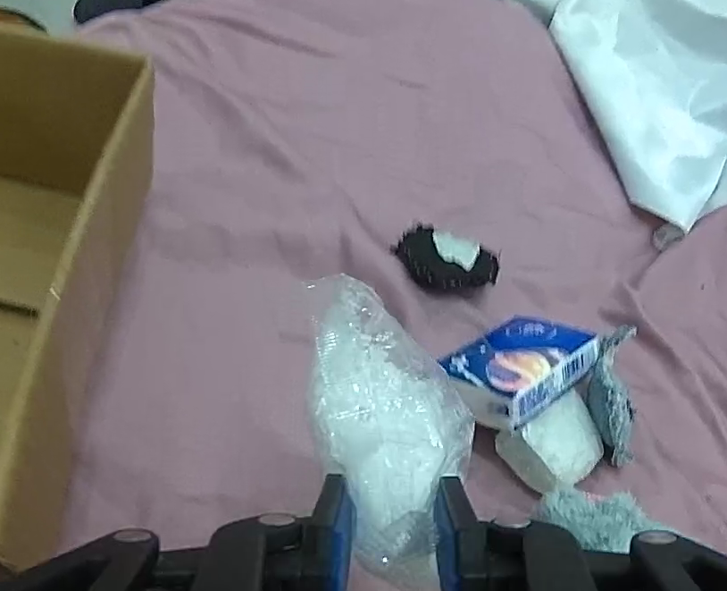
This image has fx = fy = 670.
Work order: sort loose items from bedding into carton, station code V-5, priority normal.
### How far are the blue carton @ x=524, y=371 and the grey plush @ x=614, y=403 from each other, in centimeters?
4.5

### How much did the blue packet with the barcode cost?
The photo doesn't show a price, so I can't tell what it cost.

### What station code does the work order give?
The station code is V-5.

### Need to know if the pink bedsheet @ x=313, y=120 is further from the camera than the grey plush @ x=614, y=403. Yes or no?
yes

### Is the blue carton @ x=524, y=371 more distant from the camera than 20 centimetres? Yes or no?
yes

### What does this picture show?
A gripper is at a clear plastic bag on a pinkish-purple cloth, with a cardboard box on the left and a blue packet and several small soft-looking items on the right.

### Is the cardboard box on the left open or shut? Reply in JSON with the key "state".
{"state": "open"}

